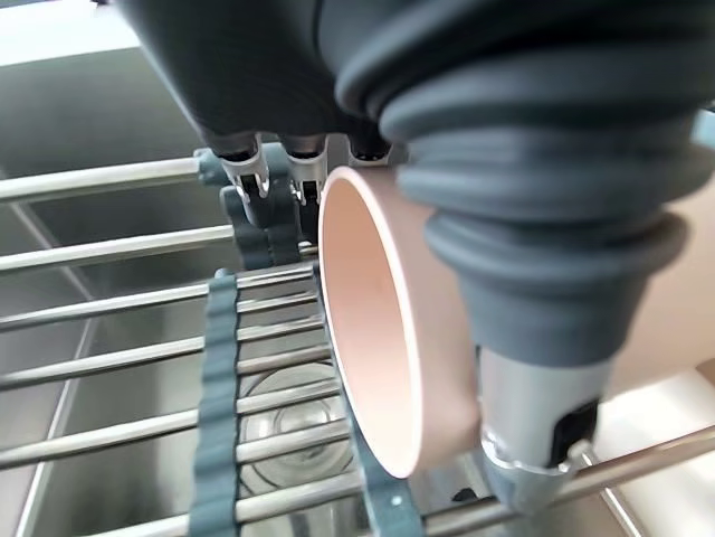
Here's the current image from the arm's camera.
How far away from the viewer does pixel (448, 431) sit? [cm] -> Pixel (448, 431) appears at a camera distance of 7.7 cm.
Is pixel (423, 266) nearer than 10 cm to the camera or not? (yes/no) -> yes
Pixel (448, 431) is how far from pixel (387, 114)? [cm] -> The direct distance between pixel (387, 114) and pixel (448, 431) works out to 6.6 cm.
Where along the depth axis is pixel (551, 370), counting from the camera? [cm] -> The photo places pixel (551, 370) at a depth of 6.5 cm.
